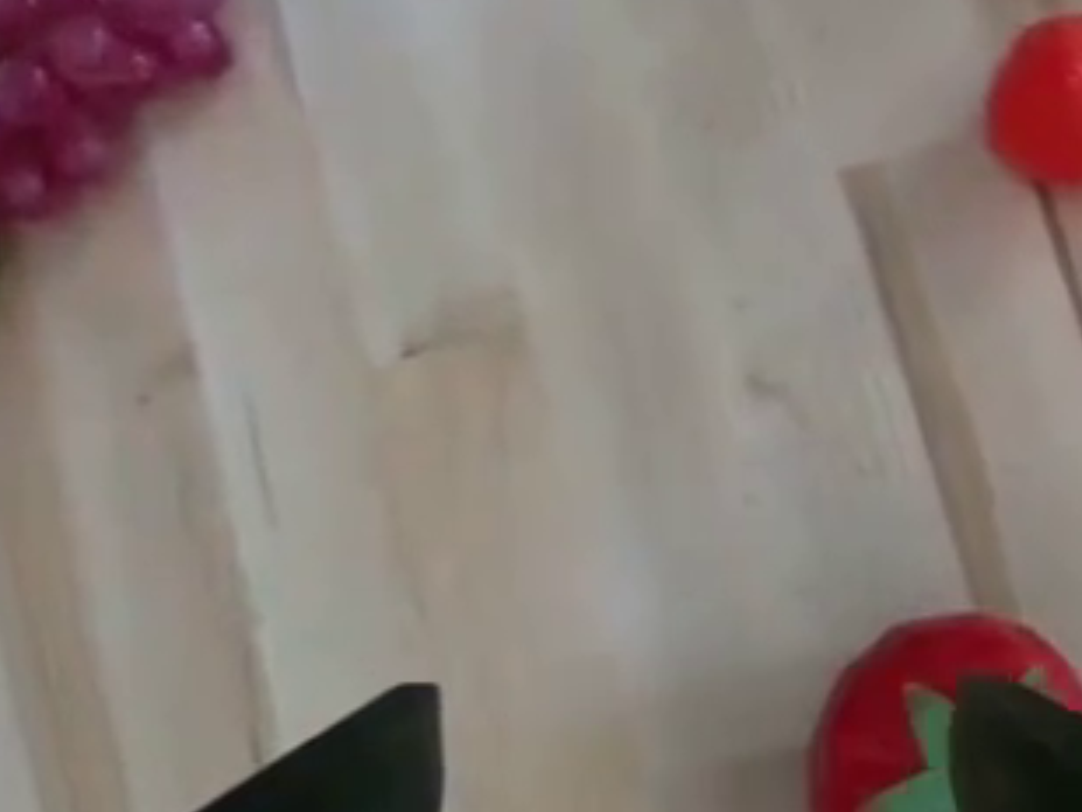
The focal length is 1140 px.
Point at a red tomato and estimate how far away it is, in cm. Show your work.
Pixel: (1076, 106)
Edge pixels: (1074, 15), (1074, 187)
Span in the image = 187 - 15 = 172 px
True span: about 3.6 cm
Depth = focal length * true span / span in the image = 1140 * 3.6 / 172 = 23.9 cm
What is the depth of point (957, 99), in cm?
28.4
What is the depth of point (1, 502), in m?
0.312
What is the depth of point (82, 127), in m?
0.294
